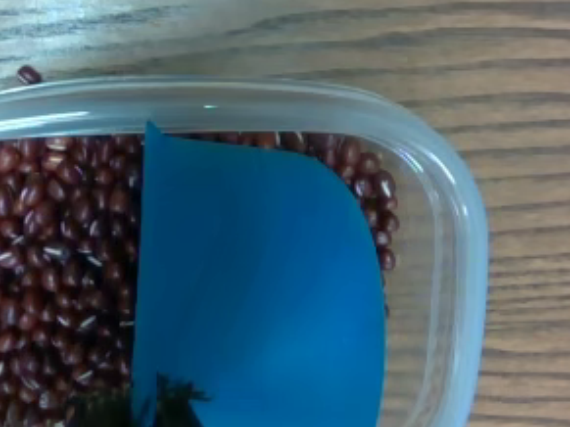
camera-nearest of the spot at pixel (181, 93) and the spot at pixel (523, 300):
spot at pixel (181, 93)
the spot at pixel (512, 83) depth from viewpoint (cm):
24.0
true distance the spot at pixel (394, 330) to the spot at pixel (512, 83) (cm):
9.8
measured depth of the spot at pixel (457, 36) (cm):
23.1
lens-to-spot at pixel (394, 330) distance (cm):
25.5
